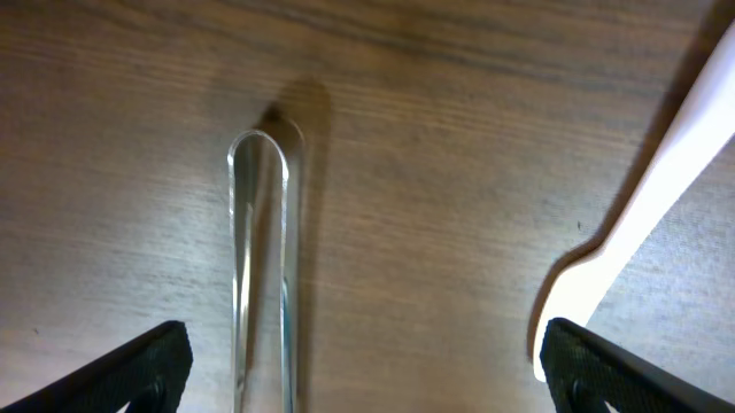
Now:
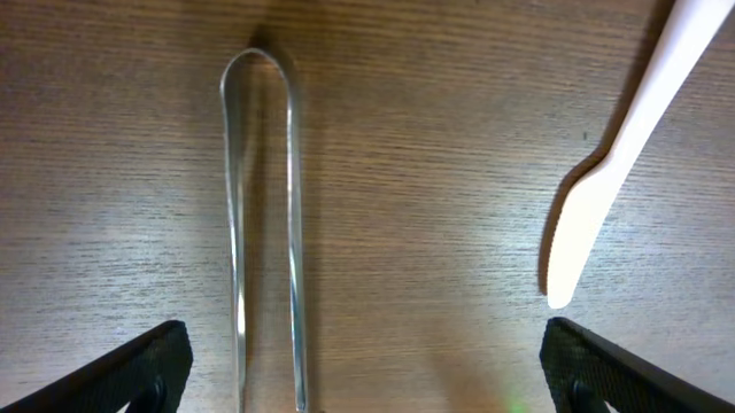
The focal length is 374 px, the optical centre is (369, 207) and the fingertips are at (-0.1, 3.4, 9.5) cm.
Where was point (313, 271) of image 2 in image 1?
[308, 306]
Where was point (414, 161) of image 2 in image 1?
[405, 227]
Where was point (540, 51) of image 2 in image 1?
[534, 145]
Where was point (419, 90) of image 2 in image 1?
[412, 167]
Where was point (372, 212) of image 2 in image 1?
[364, 265]
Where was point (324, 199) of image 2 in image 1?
[320, 247]
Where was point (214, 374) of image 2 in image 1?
[218, 375]
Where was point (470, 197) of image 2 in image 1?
[458, 265]
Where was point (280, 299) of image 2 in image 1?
[277, 325]
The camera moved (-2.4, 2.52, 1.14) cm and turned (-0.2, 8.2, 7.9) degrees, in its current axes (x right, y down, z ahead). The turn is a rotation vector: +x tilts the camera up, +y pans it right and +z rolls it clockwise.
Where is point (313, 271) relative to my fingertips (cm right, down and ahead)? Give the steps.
Match in image 1: (308, 306)
Lens distortion: small
With the camera's turn undone = (308, 306) rotated by (0.2, -8.2, -7.9) degrees = (266, 319)
Disparity in y = 319 - 271 = 48 px
Pixels from centre = 319 - 207 = 112 px
Depth = (focal length · move down - pixels from centre · move ahead) / disparity = (374 · 2.52 - 112 · 1.14) / 48 = (942.48 - 127.68) / 48 = 814.8 / 48 = 17.0 cm
Right of the camera = (x - centre x) · depth / focal length = (313 - 369) · 17.0 / 374 = -2.5 cm
Down from the camera = (y - centre y) · depth / focal length = (271 - 207) · 17.0 / 374 = 2.9 cm
From the fingertips = (right, down, depth) - fingertips = (-2.5, 2.9, 17.0) - (-0.1, 3.4, 9.5) = (-2.4, -0.5, 7.5) cm
Between the fingers? no
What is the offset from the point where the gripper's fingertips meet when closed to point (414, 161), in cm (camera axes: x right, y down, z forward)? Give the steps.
Match in image 1: (405, 227)
Lens distortion: small
With the camera's turn undone = (405, 227) rotated by (0.2, -8.2, -7.9) degrees = (354, 224)
Disparity in y = 224 - 161 = 63 px
Pixels from centre = 224 - 207 = 17 px
Depth = (focal length · move down - pixels from centre · move ahead) / disparity = (374 · 2.52 - 17 · 1.14) / 63 = (942.48 - 19.38) / 63 = 923.1 / 63 = 14.7 cm
Right of the camera = (x - centre x) · depth / focal length = (414 - 369) · 14.7 / 374 = 1.8 cm
Down from the camera = (y - centre y) · depth / focal length = (161 - 207) · 14.7 / 374 = -1.8 cm
From the fingertips = (right, down, depth) - fingertips = (1.8, -1.8, 14.7) - (-0.1, 3.4, 9.5) = (1.9, -5.2, 5.2) cm
Between the fingers? no
